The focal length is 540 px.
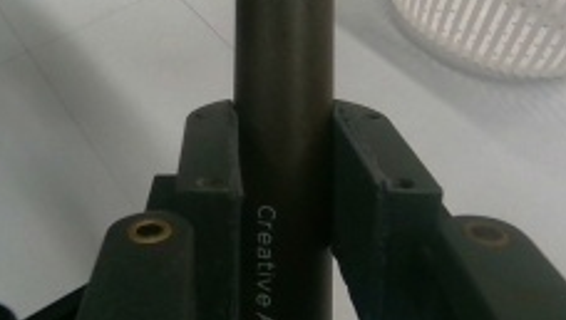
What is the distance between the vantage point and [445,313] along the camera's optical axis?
6.8cm

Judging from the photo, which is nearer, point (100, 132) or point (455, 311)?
point (455, 311)

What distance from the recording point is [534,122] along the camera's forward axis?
0.28 m

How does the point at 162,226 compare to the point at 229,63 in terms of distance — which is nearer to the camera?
the point at 162,226

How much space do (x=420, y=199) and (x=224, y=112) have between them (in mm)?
36

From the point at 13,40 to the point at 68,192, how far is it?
110 mm

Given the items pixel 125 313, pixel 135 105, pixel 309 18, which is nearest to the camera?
pixel 125 313

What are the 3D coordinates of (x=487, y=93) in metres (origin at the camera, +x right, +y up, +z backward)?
(0.104, 0.035, -0.284)

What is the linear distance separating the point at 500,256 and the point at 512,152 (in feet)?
0.70

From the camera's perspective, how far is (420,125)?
270 millimetres

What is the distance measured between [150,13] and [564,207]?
233 mm

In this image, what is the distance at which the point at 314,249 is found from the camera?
0.09m

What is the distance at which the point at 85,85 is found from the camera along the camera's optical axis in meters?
0.27

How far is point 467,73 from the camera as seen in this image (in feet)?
0.96

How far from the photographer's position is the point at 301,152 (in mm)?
89

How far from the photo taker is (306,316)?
0.09 meters

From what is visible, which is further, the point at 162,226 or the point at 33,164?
the point at 33,164

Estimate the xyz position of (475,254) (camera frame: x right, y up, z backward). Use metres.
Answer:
(0.023, -0.011, -0.069)

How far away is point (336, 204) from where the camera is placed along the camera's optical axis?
0.09 m

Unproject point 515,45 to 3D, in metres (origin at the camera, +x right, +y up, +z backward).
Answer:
(0.111, 0.055, -0.267)

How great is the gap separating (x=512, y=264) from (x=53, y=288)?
193 millimetres

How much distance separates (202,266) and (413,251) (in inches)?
1.13

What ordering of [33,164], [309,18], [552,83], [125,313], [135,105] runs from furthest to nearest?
[552,83]
[135,105]
[33,164]
[309,18]
[125,313]
